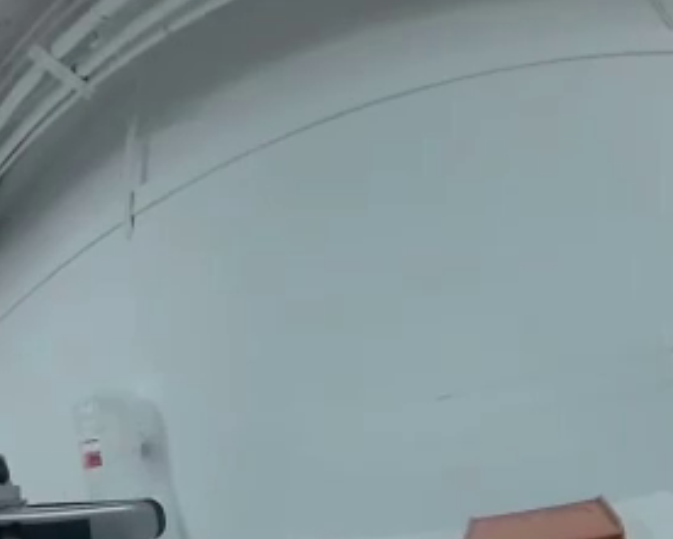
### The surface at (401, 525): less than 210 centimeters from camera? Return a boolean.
true

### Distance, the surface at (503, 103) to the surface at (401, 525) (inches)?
55.7 inches

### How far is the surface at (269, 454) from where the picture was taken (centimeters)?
115.1 centimeters

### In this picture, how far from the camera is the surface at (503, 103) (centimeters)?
117.6 centimeters

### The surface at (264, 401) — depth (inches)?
47.7 inches

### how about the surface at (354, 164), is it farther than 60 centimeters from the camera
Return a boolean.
true

